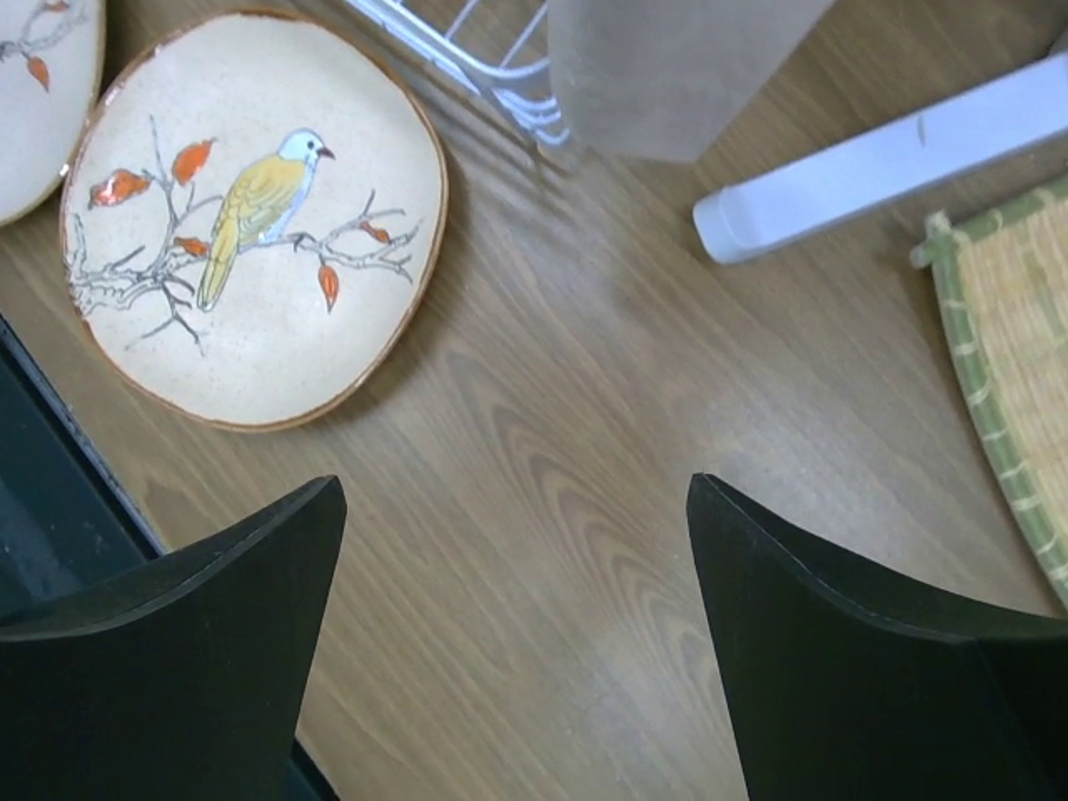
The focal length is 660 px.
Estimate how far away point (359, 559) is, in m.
0.33
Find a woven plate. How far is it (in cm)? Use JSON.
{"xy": [998, 266], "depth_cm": 26.8}
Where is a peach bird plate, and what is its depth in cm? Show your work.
Location: (257, 191)
Endpoints: (147, 390), (353, 47)
Span in pixels = sqrt((353 - 147)**2 + (390 - 47)**2) = 400 px
True span ~ 19.1 cm
Distance = focal length * true span / span in pixels = 660 * 19.1 / 400 = 31.5 cm
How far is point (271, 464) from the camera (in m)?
0.34
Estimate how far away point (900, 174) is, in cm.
27.0
